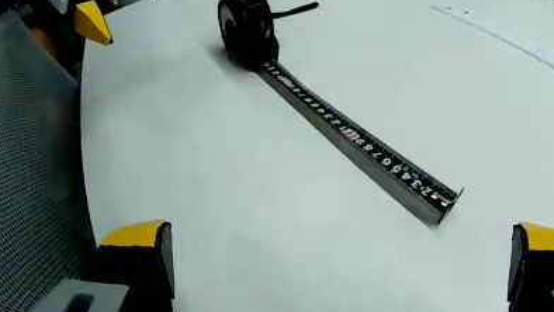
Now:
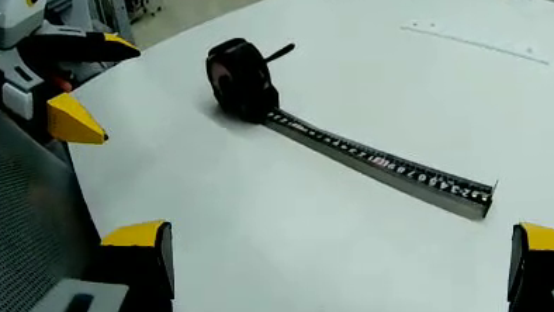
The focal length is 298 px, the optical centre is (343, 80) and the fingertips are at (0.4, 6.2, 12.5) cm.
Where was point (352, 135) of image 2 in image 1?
[335, 102]
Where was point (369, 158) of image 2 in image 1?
[341, 127]
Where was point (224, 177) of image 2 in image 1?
[204, 116]
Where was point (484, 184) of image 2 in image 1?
[449, 188]
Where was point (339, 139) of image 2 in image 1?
[320, 102]
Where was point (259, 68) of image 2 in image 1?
[262, 17]
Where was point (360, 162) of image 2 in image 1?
[333, 130]
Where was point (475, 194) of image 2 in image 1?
[436, 196]
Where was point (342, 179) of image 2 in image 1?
[311, 144]
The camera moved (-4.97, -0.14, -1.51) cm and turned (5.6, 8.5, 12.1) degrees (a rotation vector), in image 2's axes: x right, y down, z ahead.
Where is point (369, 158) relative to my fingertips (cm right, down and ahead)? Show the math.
In image 1: (341, 127)
Lens distortion: small
Corrected for the turn = (341, 127) rotated by (-5.6, -8.5, -12.1) degrees = (310, 162)
Disparity in x = 310 - 369 = -59 px
Pixels from centre = 310 - 343 = -33 px
Depth = (focal length * move right - pixels from centre * move ahead) / disparity = (298 * (-4.97) - (-33) * (-1.51)) / (-59) = (-1481.06 - 49.83) / (-59) = -1530.89 / (-59) = 25.9 cm
Right of the camera = (x - centre x) * depth / focal length = (369 - 343) * 25.9 / 298 = 2.3 cm
Down from the camera = (y - centre y) * depth / focal length = (158 - 80) * 25.9 / 298 = 6.8 cm
Offset = (right, down, depth) - fingertips = (2.3, 6.8, 25.9) - (0.4, 6.2, 12.5) = (1.9, 0.6, 13.4) cm
Between the fingers? no
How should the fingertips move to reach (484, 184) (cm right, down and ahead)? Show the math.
In image 1: (449, 188)
Lens distortion: too large to triangulate
Estimated depth: about 21.4 cm
Right of the camera: about 11.6 cm
Down from the camera: about 8.5 cm
Offset = (right, down, depth) - fingertips = (11.6, 8.5, 21.4) - (0.4, 6.2, 12.5) = (11.2, 2.3, 8.9) cm
Between the fingers? no
